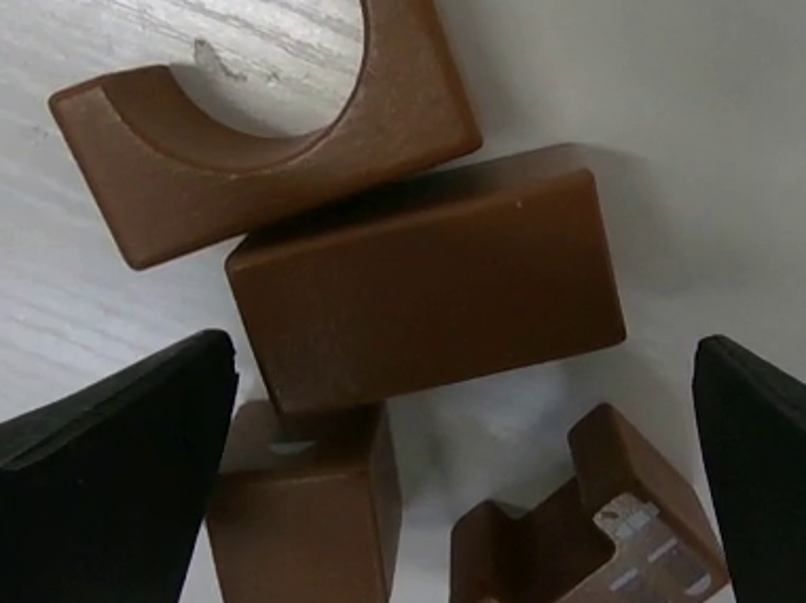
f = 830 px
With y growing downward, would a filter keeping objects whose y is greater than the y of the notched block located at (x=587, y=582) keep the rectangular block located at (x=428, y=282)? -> No.
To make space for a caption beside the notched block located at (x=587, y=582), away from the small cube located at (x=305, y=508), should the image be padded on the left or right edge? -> Right.
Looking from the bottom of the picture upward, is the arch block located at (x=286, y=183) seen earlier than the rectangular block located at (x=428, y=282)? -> No.
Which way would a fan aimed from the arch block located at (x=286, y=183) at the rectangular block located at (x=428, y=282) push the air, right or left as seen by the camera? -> Right.
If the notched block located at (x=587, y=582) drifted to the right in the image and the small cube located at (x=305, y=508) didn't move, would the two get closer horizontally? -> No.
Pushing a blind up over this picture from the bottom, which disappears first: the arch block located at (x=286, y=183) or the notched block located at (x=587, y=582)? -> The notched block.
